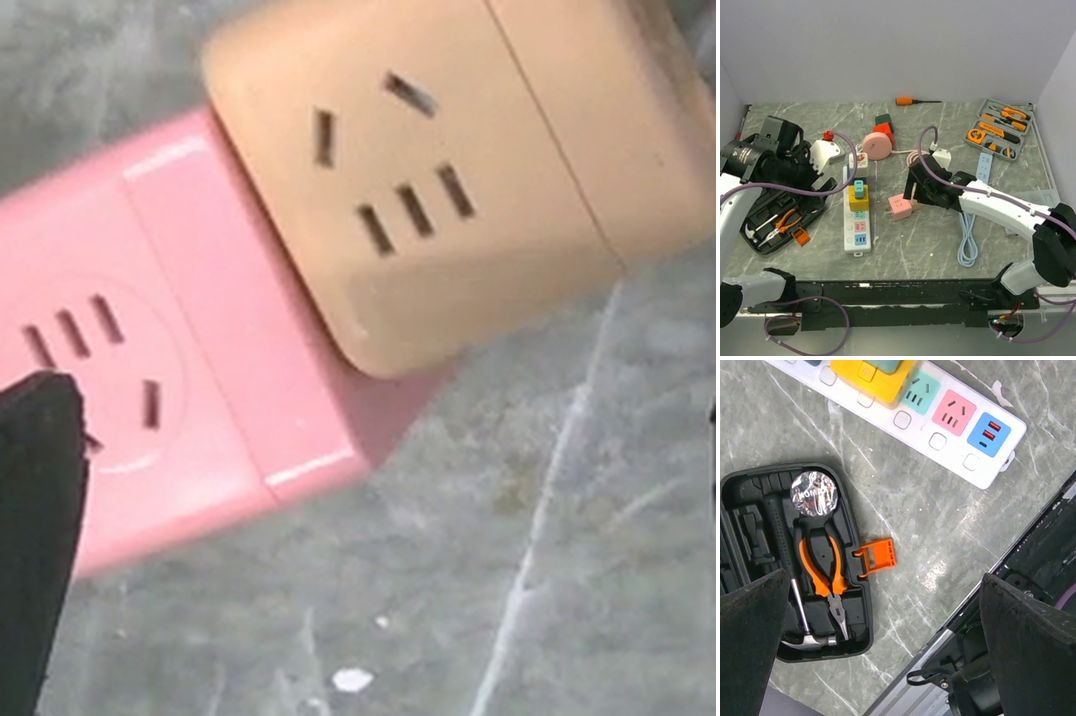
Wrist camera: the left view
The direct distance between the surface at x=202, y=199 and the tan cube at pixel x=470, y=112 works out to 41 millimeters.
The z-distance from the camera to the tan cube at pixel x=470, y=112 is 175 millimeters.
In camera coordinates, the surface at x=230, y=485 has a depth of 203 millimeters.
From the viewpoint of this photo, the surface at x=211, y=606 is 283 millimeters away.
